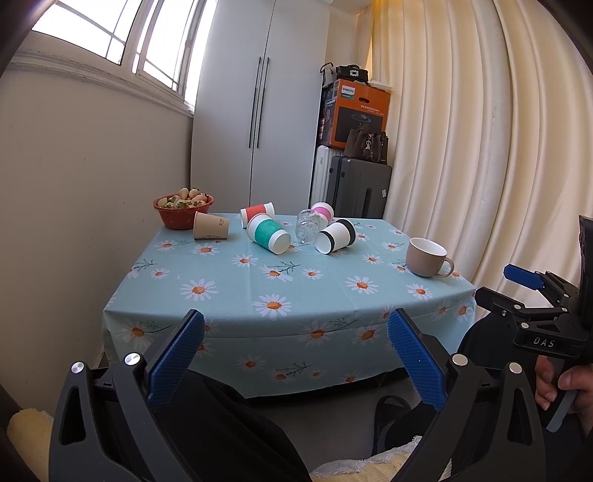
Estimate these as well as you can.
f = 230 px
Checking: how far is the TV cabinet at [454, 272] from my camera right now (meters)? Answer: This image doesn't seem to have a TV cabinet in it.
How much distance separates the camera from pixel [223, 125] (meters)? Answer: about 1.538m
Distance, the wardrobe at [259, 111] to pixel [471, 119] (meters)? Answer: about 1.470m
